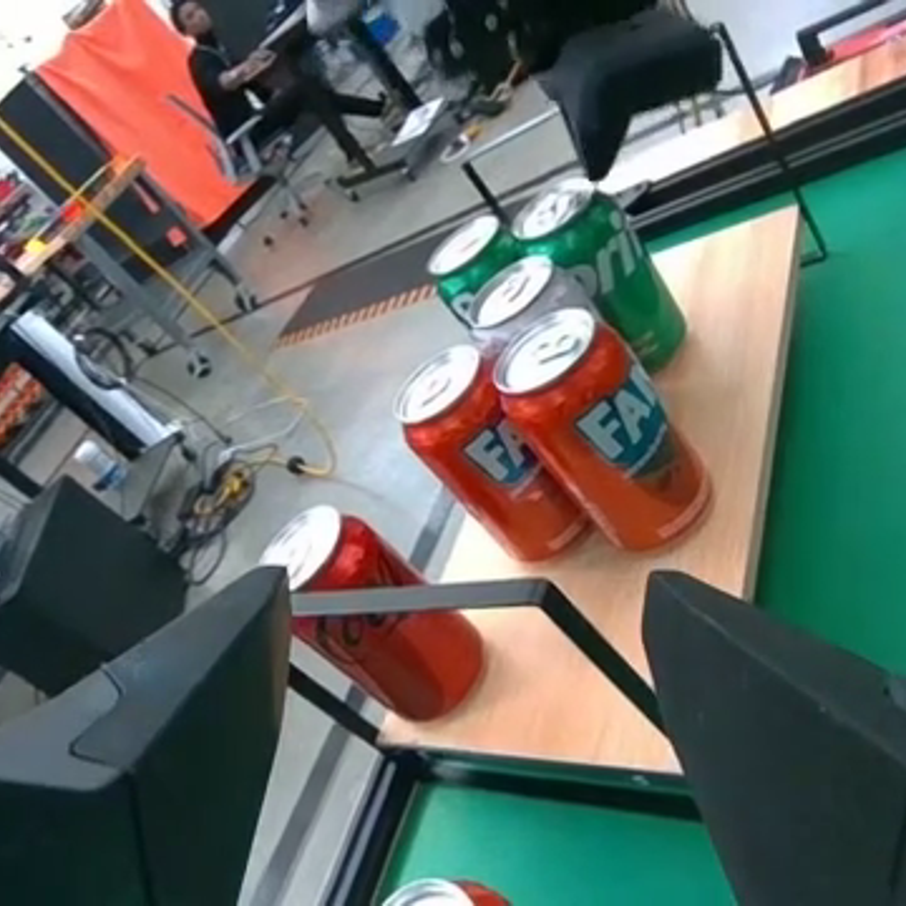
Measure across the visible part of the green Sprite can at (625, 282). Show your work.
Physical span: about 12.9 cm
Edges: (536, 197), (684, 338)
Span in pixels = sqrt((684 - 536)^2 + (338 - 197)^2) = 204 px
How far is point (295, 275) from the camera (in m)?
4.432
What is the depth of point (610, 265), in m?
0.475
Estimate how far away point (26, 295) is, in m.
3.190
